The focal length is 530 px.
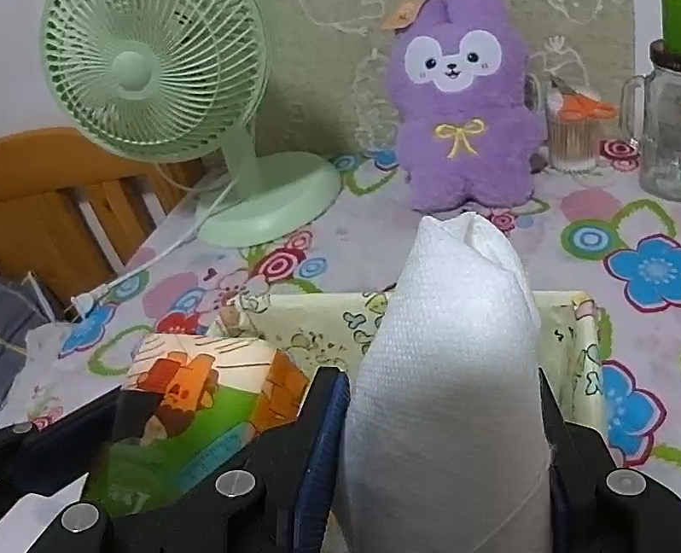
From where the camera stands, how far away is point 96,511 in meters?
0.074

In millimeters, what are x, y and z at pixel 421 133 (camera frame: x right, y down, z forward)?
(71, -129, 457)

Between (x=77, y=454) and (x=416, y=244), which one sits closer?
(x=416, y=244)

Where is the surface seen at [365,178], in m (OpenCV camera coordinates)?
(0.027, -0.107, 0.572)

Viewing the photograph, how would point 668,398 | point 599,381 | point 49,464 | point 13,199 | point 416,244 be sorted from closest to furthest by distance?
point 416,244
point 49,464
point 599,381
point 668,398
point 13,199

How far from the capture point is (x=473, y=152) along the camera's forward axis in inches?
17.32

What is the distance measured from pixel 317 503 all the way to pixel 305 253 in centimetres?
41.0

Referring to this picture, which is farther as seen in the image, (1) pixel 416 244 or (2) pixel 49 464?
(2) pixel 49 464

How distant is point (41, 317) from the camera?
91.9 cm

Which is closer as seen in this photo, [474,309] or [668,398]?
[474,309]

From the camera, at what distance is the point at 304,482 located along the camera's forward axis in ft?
0.271

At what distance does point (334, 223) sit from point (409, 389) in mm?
439

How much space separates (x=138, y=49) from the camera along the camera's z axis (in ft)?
1.196

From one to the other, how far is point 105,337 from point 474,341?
46.0cm

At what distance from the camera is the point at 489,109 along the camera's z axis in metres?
0.431

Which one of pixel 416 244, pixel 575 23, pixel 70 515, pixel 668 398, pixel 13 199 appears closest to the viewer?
pixel 70 515

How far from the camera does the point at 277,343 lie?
29.8 centimetres

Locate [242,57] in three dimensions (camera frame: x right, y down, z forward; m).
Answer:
(-0.082, -0.171, 0.388)

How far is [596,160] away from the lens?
480 millimetres

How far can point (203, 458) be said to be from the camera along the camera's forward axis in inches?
4.93

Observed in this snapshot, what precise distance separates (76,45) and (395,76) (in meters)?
0.298

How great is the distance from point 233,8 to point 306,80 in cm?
23.2

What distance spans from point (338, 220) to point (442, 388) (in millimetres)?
444
